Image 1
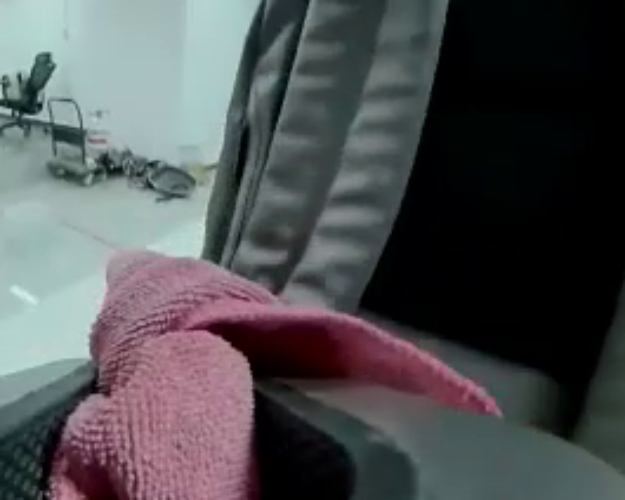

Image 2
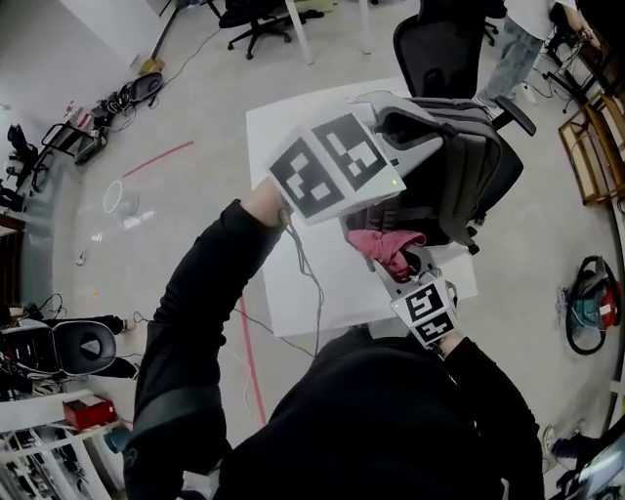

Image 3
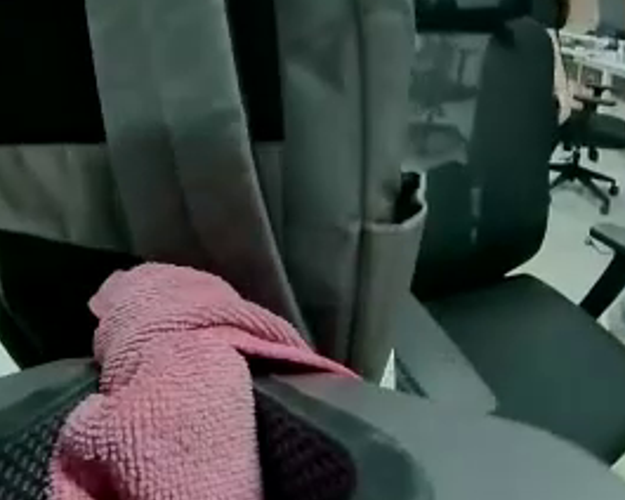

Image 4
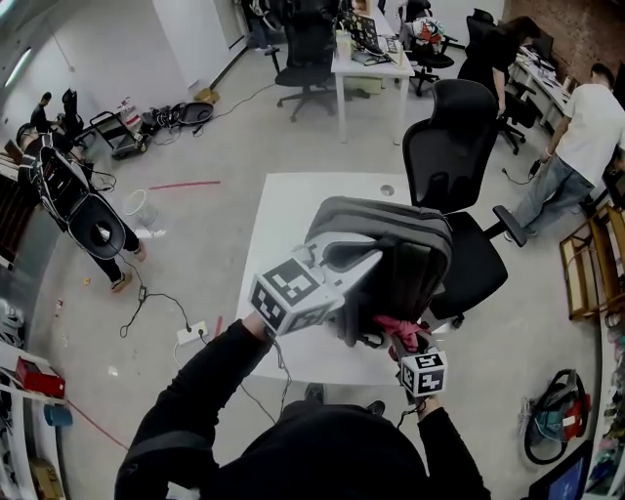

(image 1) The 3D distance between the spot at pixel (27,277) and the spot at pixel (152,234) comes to 0.9 m.
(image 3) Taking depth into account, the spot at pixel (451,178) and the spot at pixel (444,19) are 0.3 m apart.
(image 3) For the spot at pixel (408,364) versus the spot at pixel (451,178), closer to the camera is the spot at pixel (408,364).
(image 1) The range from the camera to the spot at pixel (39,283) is 1.5 m.
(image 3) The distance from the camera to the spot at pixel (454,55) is 0.7 m.
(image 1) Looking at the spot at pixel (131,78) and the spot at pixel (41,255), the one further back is the spot at pixel (131,78).
